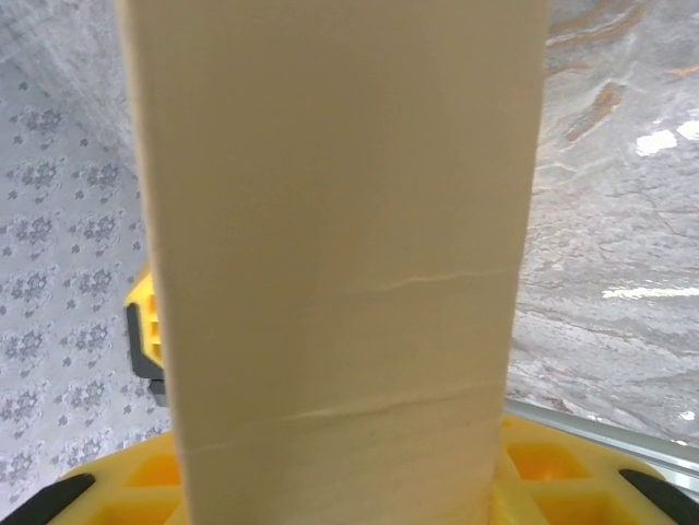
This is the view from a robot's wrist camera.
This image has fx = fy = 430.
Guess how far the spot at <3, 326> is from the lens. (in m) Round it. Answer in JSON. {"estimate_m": 0.62}
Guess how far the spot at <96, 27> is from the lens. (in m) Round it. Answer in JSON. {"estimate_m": 0.32}
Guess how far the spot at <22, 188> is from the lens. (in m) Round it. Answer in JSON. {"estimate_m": 0.65}
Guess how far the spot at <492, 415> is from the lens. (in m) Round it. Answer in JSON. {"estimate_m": 0.06}
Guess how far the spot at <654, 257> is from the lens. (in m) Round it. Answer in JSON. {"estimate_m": 0.15}
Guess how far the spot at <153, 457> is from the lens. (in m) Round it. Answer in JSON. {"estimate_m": 0.07}
